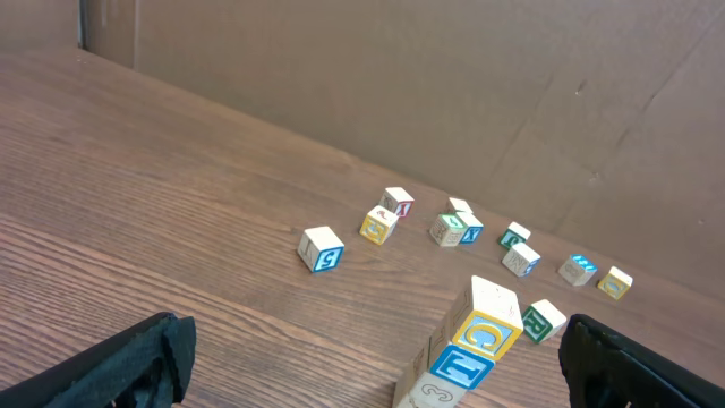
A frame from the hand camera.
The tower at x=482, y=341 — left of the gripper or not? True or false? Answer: False
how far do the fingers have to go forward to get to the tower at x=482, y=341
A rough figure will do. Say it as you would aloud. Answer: Eighty-one millimetres
